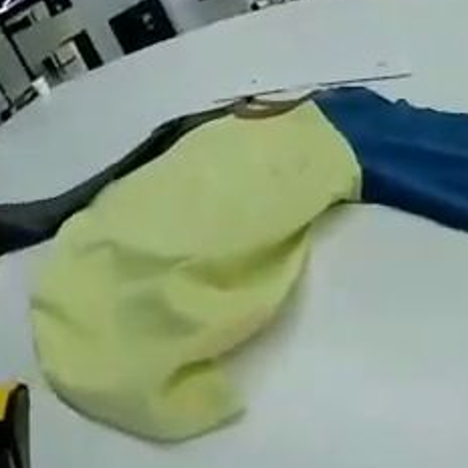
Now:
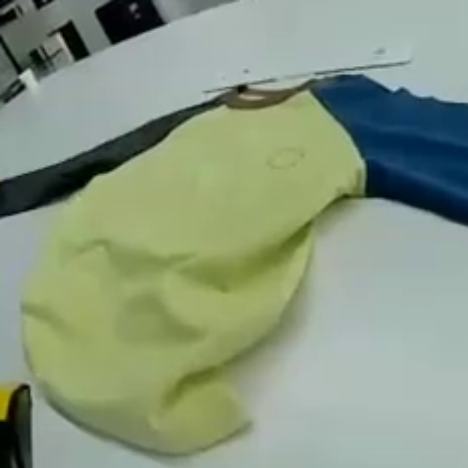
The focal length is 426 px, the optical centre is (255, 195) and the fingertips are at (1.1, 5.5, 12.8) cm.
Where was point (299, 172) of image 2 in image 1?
[298, 179]
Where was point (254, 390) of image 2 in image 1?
[248, 380]
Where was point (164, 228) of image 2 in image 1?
[168, 231]
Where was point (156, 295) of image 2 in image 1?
[158, 292]
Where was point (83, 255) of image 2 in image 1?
[91, 254]
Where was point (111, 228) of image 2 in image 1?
[119, 230]
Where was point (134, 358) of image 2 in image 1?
[135, 350]
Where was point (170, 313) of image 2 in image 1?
[171, 309]
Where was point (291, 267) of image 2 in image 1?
[287, 267]
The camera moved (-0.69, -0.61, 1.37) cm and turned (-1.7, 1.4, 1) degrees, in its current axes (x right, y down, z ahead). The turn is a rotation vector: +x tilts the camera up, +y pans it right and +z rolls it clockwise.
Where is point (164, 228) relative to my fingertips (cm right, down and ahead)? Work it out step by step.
In image 1: (168, 231)
Lens distortion: small
Without the rotation = (168, 231) rotated by (1.7, -1.4, -1) degrees = (158, 220)
Shift in y = 220 - 228 = -8 px, too small to triangulate
Estimated depth ~ 32.9 cm
Right of the camera ~ -7.2 cm
Down from the camera ~ 2.7 cm
From the fingertips = (right, down, depth) - fingertips = (-7.2, 2.7, 32.9) - (1.1, 5.5, 12.8) = (-8.3, -2.8, 20.1) cm
Is that point where the fingertips would close? no
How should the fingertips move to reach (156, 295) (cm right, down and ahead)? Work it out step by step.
In image 1: (158, 292)
Lens distortion: small
Without the rotation = (158, 292) rotated by (1.7, -1.4, -1) degrees = (149, 281)
Shift in y = 281 - 295 = -14 px
Pixels from centre = 281 - 195 = 86 px
Depth = (focal length * move down - pixels from centre * move ahead) / shift = (426 * (-0.61) - 86 * 1.37) / (-14) = (-259.86 - 117.82) / (-14) = -377.68 / (-14) = 27.0 cm
Right of the camera ~ -6.5 cm
Down from the camera ~ 6.6 cm
From the fingertips = (right, down, depth) - fingertips = (-6.5, 6.6, 27.0) - (1.1, 5.5, 12.8) = (-7.6, 1.1, 14.2) cm
Is that point where the fingertips would close? no
